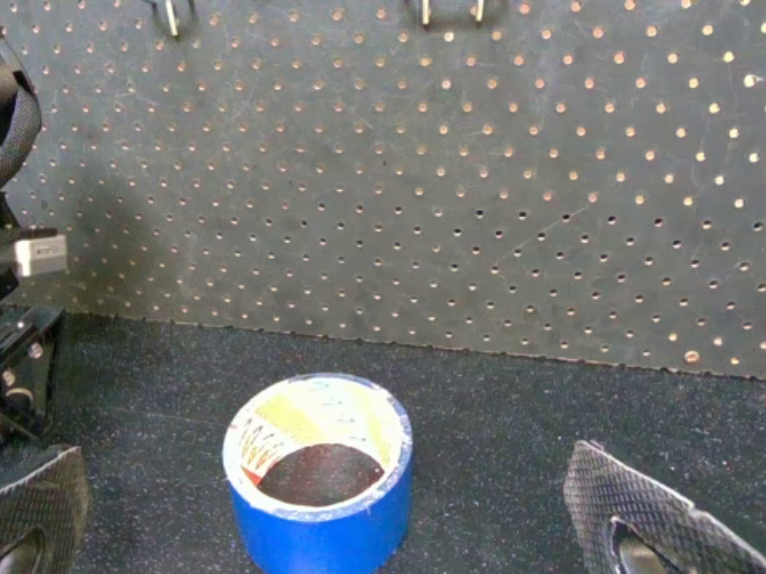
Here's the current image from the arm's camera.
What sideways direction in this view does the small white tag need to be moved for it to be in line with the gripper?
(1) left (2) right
(2)
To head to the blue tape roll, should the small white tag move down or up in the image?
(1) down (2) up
(1)
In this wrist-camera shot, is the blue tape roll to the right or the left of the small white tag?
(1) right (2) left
(1)
